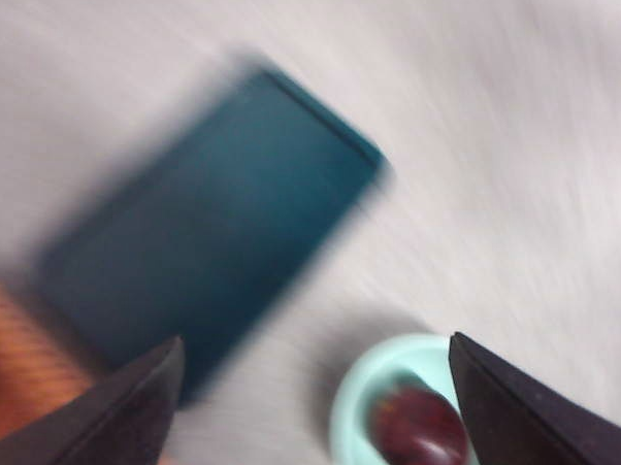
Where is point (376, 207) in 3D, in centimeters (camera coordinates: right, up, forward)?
(5.4, 2.0, 38.2)

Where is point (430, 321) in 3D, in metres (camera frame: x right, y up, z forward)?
(0.092, -0.068, 0.355)

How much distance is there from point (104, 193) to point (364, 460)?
27.4cm

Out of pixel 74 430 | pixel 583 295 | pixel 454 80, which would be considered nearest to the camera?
pixel 74 430

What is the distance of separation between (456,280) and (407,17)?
255 mm

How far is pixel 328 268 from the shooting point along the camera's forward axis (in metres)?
0.362

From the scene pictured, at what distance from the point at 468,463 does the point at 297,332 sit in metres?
0.139

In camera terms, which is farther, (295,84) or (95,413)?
(295,84)

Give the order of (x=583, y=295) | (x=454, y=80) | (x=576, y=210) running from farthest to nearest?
(x=454, y=80)
(x=576, y=210)
(x=583, y=295)

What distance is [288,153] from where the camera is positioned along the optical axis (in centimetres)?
38.7

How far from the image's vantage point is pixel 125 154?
1.240 feet

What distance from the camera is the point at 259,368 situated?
0.335m

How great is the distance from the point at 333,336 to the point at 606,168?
28.4cm

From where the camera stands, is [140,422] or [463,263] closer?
[140,422]

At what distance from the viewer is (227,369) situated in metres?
0.333

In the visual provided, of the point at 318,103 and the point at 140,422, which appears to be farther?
the point at 318,103

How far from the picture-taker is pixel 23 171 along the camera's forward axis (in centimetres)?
36.9

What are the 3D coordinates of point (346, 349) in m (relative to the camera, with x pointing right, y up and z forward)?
(0.026, -0.086, 0.344)

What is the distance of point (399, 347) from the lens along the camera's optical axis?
0.344 meters

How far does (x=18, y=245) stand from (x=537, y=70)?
0.464 metres

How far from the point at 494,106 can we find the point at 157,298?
330 millimetres

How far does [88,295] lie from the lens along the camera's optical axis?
1.109ft

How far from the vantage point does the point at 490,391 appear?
0.096m
